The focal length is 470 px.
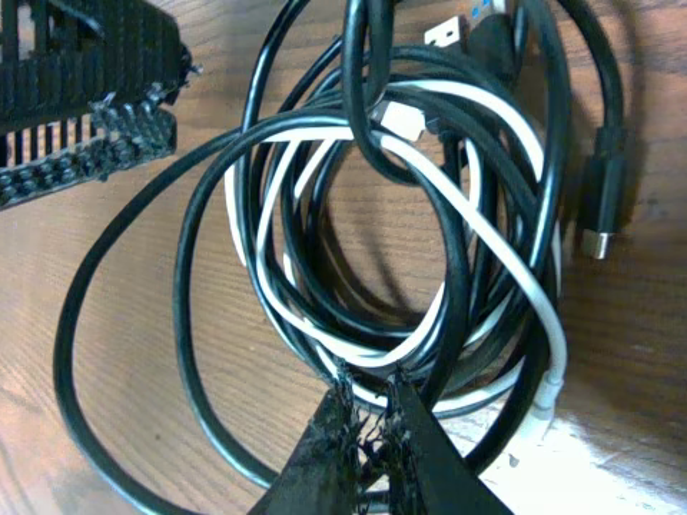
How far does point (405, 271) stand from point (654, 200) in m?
0.074

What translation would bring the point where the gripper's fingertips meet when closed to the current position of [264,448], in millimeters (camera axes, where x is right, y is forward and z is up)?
(-35, 96, -44)

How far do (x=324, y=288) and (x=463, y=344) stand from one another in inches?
2.52

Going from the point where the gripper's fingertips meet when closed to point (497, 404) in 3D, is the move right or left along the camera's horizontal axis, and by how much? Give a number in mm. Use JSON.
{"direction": "right", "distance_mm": 41}

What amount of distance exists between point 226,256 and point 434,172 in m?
0.144

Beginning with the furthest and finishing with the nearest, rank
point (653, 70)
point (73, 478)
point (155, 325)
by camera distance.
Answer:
point (73, 478)
point (155, 325)
point (653, 70)

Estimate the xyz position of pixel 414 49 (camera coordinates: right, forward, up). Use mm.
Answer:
(20, 127, 57)

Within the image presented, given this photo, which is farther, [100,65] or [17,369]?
[17,369]

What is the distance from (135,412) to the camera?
0.863 feet

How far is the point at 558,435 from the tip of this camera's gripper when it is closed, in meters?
0.060

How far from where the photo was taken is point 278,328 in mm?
172

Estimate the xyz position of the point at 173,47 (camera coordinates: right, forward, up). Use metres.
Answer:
(-0.034, 0.093, 0.042)

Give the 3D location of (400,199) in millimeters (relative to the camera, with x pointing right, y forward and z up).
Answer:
(20, 160, 20)

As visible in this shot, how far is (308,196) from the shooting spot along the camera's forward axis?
17.8 centimetres

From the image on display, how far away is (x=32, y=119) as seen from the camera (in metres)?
0.085

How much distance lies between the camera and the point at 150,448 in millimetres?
249

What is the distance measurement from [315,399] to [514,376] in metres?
0.082

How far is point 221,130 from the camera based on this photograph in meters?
0.237

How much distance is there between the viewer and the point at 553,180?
0.096 meters

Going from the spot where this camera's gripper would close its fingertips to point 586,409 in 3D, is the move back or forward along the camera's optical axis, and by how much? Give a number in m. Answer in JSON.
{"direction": "forward", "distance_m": 0.020}

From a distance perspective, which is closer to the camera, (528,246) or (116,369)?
(528,246)

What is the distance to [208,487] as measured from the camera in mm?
212

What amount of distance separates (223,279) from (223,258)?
0.034 ft

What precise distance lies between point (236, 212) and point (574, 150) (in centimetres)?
10.6

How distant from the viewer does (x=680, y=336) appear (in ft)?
0.341

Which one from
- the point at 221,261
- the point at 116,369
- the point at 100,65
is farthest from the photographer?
the point at 116,369

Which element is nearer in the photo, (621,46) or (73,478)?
(621,46)
